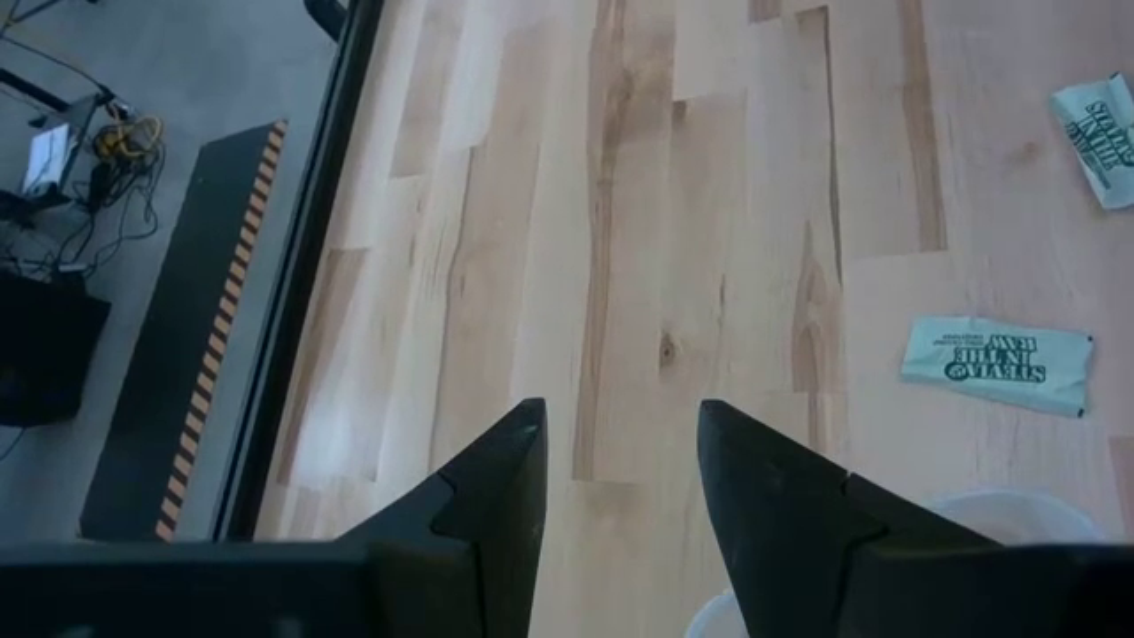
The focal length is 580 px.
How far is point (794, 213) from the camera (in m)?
0.29
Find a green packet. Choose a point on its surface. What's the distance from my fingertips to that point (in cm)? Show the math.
Where the fingertips would meet: pixel (625, 425), depth ≈ 11.0 cm
Green packet: pixel (1001, 362), depth ≈ 22.7 cm
Ahead = object depth − fingertip depth = 22.7 − 11.0 = 11.7 cm
Right of the fingertips ≈ 16.2 cm
Down from the fingertips ≈ -0.4 cm
Total distance = √(ahead² + right² + down²) = √(11.7² + 16.2² + (-0.4)²) = 20.0 cm
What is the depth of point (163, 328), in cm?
206.0
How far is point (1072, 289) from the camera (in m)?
0.23
